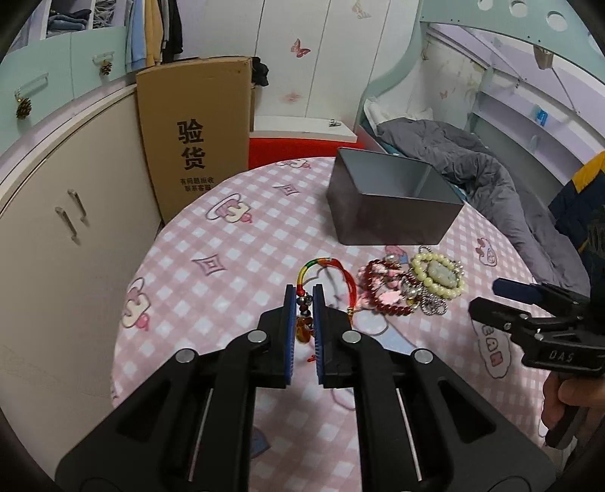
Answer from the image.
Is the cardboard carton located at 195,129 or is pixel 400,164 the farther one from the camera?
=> The cardboard carton located at 195,129.
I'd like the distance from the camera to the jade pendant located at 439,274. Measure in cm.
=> Around 22.2 cm.
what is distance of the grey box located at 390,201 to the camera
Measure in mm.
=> Around 205 mm.
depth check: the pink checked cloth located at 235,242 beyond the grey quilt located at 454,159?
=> No.
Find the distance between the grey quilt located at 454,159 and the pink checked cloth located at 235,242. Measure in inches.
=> Around 48.7 in.
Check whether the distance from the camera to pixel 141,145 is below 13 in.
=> No.
